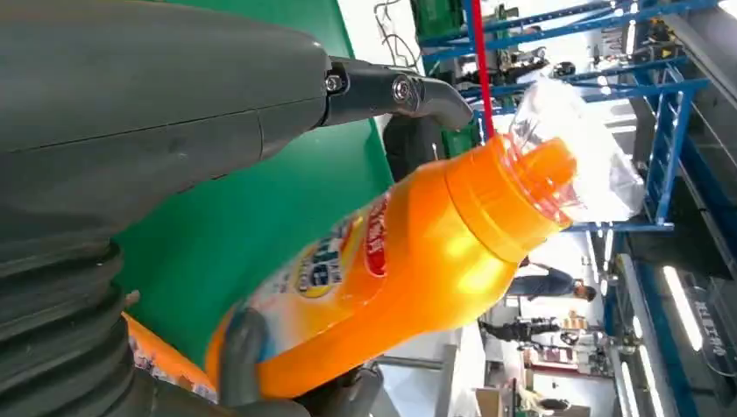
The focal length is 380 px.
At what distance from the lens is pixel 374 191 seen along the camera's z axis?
902 mm

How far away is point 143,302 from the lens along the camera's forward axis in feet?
1.180

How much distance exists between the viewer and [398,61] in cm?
111.9

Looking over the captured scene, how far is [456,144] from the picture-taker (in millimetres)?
2782
